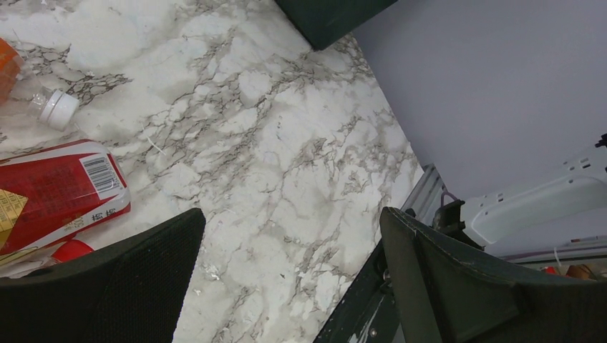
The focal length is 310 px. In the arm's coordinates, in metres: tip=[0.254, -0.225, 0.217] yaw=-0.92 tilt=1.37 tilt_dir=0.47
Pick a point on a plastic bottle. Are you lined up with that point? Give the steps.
Plastic bottle: at (36, 100)
Where the gripper would land if it went straight down: (148, 264)
Error right in the picture ≈ -0.115 m
Error up in the picture ≈ 0.106 m
Picture right, in the arm's axes = (cos(yaw), sin(yaw)) = (cos(-0.92), sin(-0.92)) = (0.606, -0.796)
Picture up, in the arm's axes = (-sin(yaw), cos(yaw)) = (0.796, 0.606)
Move = error right × picture right + error up × picture up = -0.115 × (0.606, -0.796) + 0.106 × (0.796, 0.606) = (0.015, 0.156) m
New position = tip + move = (0.254, -0.225) + (0.015, 0.156) = (0.269, -0.069) m
Distance to move = √(0.015² + 0.156²) = 0.157 m
Lined up (within 0.02 m)? 0.157 ≥ 0.02, so no
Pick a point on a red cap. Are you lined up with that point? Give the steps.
Red cap: at (70, 249)
Where the gripper would land if it went straight down: (148, 264)
Error right in the picture ≈ -0.067 m
Error up in the picture ≈ -0.002 m
Picture right, in the arm's axes = (cos(yaw), sin(yaw)) = (cos(-0.92), sin(-0.92)) = (0.606, -0.796)
Picture up, in the arm's axes = (-sin(yaw), cos(yaw)) = (0.796, 0.606)
Move = error right × picture right + error up × picture up = -0.067 × (0.606, -0.796) + (-0.002) × (0.796, 0.606) = (-0.042, 0.052) m
New position = tip + move = (0.254, -0.225) + (-0.042, 0.052) = (0.212, -0.173) m
Distance to move = √((-0.042)² + 0.052²) = 0.067 m
Lined up (within 0.02 m)? 0.067 ≥ 0.02, so no
